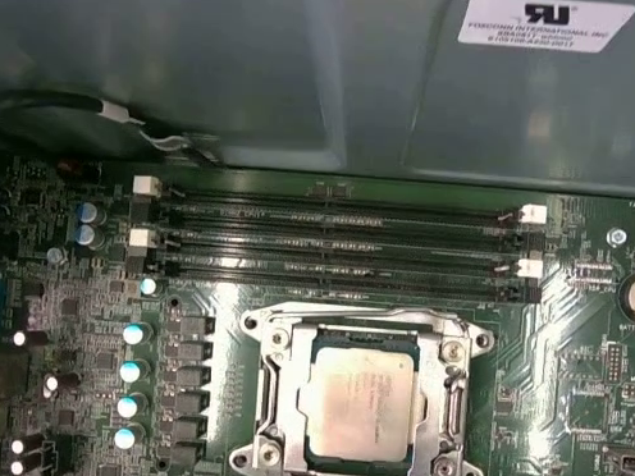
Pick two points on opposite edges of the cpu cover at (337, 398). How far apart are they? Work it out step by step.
Physical size ≈ 8.2 cm
Opposite edges: (258, 393), (466, 407)
Size in pixels = √((466 − 258)² + (407 − 393)²) = 208 px
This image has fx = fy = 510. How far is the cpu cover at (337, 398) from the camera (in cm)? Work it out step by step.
Depth = focal length × physical size ÷ size in pixels = 510 × 8.2 ÷ 208 = 20.1 cm
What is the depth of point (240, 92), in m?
0.15
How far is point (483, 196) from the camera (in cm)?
20.5
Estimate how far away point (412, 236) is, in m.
0.20
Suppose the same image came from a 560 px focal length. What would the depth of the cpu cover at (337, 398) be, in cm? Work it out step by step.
Depth = focal length × physical size ÷ size in pixels = 560 × 8.2 ÷ 208 = 22.1 cm
